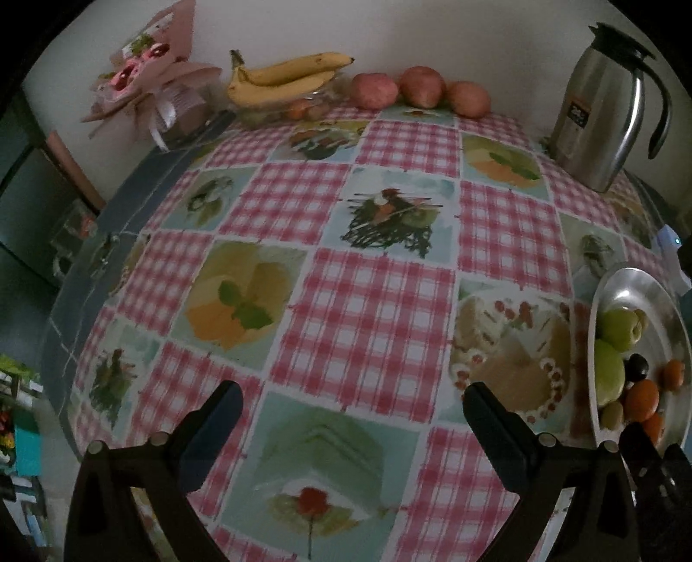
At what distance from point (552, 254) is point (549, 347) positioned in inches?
3.88

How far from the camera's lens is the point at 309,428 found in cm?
17.0

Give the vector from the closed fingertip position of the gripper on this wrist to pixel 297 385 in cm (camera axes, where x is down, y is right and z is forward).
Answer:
(2.4, -3.8, 5.4)

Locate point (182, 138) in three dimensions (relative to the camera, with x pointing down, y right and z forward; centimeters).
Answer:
(-35.5, -35.8, 40.1)

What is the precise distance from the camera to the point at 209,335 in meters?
0.210

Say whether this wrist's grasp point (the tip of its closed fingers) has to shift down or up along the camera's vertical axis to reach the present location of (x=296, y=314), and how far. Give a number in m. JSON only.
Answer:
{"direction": "up", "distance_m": 0.026}

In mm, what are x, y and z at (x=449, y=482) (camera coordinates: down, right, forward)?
(120, 67, 142)

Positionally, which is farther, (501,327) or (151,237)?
(151,237)

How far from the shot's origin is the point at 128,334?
0.221 m

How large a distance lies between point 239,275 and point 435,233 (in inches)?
7.27

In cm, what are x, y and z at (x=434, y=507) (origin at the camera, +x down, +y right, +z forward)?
(13.6, 5.6, 13.3)

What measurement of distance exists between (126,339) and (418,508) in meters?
0.322

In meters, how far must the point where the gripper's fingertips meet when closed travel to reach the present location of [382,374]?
0.058

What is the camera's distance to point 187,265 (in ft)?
0.815

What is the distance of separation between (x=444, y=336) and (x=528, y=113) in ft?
1.518

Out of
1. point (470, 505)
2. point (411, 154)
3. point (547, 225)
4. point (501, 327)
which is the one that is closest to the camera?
point (470, 505)

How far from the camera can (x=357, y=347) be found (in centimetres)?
19.3

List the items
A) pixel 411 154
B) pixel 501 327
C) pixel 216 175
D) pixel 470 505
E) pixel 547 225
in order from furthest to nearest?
1. pixel 216 175
2. pixel 411 154
3. pixel 547 225
4. pixel 501 327
5. pixel 470 505

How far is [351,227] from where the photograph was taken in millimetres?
240

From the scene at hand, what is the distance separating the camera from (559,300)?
0.185 metres

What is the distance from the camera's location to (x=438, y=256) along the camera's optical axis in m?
0.217

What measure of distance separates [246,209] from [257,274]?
0.097m

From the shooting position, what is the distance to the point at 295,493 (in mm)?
146

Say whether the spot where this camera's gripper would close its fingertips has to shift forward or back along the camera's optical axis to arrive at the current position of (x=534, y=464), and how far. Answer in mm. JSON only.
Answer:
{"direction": "back", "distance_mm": 78}

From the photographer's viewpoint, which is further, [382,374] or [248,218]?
[248,218]

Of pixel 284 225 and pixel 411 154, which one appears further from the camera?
pixel 411 154

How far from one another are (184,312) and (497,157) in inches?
15.94
